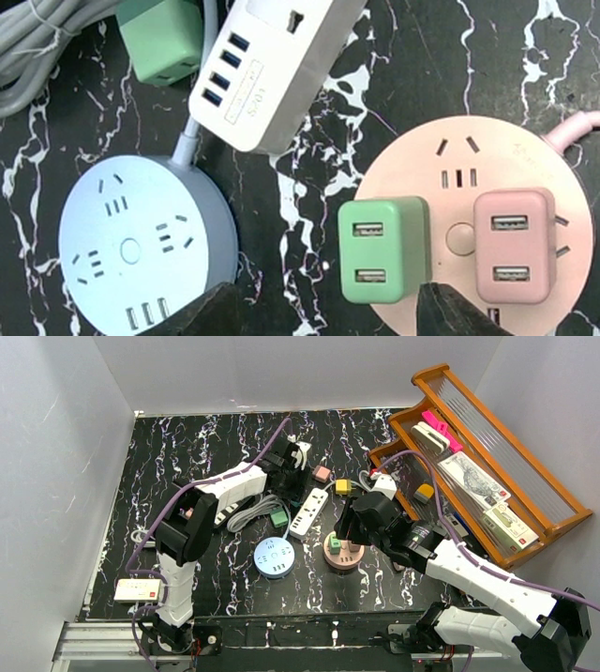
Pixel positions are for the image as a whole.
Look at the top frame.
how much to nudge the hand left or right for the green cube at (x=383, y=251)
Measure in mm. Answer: 18 mm to the right.
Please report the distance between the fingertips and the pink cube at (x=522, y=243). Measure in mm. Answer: 81 mm.
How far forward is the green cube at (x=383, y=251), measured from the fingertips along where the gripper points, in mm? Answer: 49 mm.
